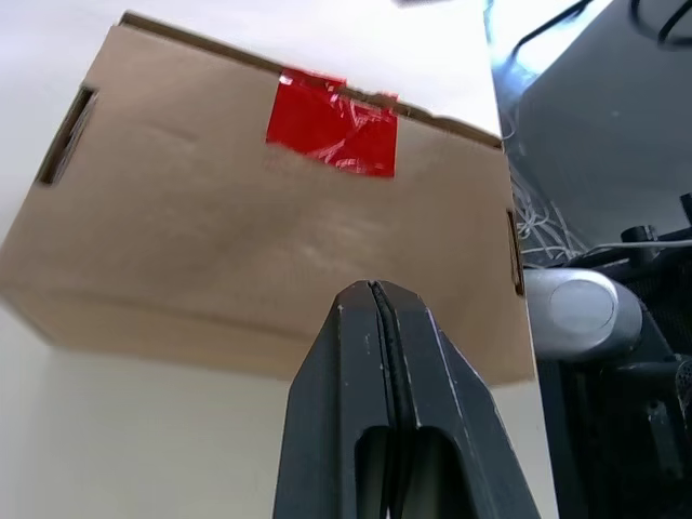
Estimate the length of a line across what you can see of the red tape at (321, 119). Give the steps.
Real span ≈ 3.7 cm
Edges: (273, 108), (396, 138)
Span in the image = √((396 - 273)² + (138 - 108)²) = 127 px
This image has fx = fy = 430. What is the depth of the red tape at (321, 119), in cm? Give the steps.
Depth = focal length × real span / span in the image = 430 × 3.7 / 127 = 12.5 cm
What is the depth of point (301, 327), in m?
0.099
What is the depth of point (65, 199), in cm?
9.9
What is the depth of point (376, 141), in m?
0.125
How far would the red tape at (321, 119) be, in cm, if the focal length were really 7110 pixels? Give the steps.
Depth = focal length × real span / span in the image = 7110 × 3.7 / 127 = 207.1 cm
